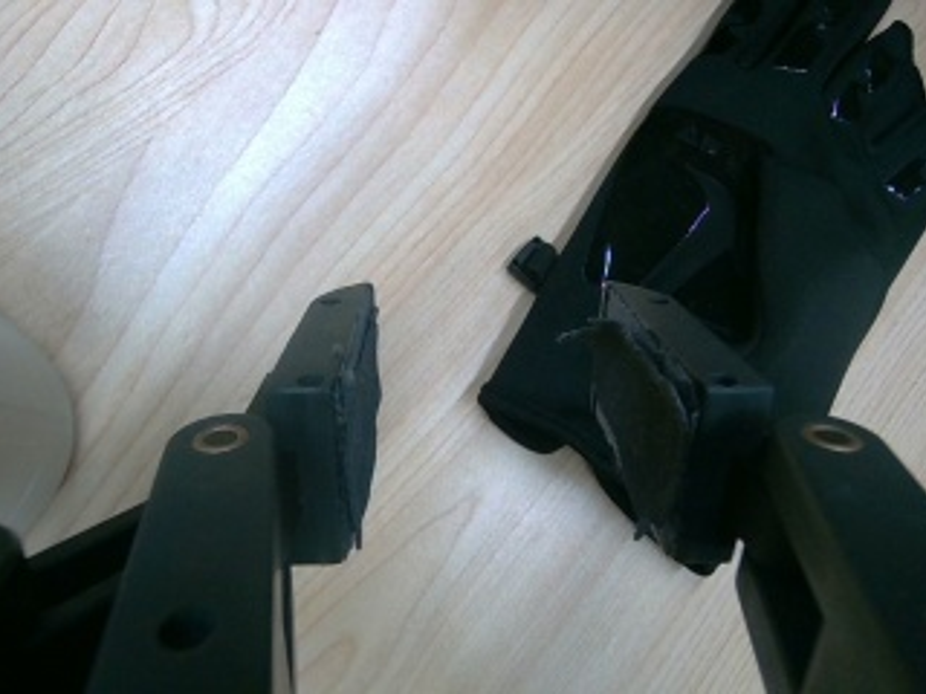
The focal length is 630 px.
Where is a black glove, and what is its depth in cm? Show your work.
Location: (776, 186)
Endpoints: (622, 153), (853, 350)
Apparent size = sqrt((853 - 622)^2 + (350 - 153)^2) = 304 px
Real size: about 9.1 cm
Distance from the camera = focal length * real size / apparent size = 630 * 9.1 / 304 = 18.9 cm
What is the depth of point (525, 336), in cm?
17.6
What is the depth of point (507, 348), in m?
0.183
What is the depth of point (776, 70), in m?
0.197
